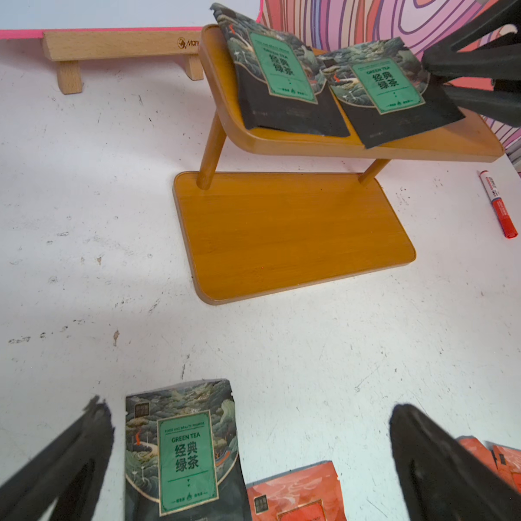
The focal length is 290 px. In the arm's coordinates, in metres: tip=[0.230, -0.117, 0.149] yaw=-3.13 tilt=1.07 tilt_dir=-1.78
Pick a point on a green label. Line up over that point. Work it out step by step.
Green label: at (186, 449)
Spot straight below the gripper: (179, 436)
Offset right in the picture ≈ 0.006 m
Offset up in the picture ≈ -0.007 m
Picture right, in the arm's axes = (cos(yaw), sin(yaw)) = (cos(-3.13), sin(-3.13)) = (-1.000, -0.012)
Picture up, in the arm's axes = (-sin(yaw), cos(yaw)) = (0.012, -1.000)
Move = offset right × picture right + offset up × picture up = 0.006 × (-1.000, -0.012) + (-0.007) × (0.012, -1.000) = (-0.006, 0.007) m
New position = tip + move = (0.230, -0.117) + (-0.006, 0.007) = (0.224, -0.110) m
Distance to move = √((-0.006)² + 0.007²) = 0.009 m
Lined up before moving (within 0.02 m)? 0.009 < 0.02, so yes
